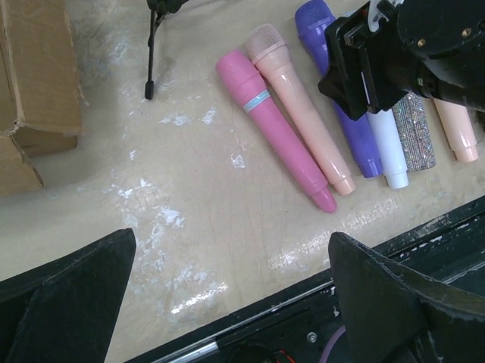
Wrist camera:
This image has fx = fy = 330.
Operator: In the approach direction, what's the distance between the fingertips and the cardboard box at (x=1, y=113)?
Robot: 9.3 in forward.
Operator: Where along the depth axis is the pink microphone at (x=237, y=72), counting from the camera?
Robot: 15.1 in, roughly.
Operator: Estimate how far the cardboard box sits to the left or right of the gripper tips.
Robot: About 11.2 in to the left, I think.
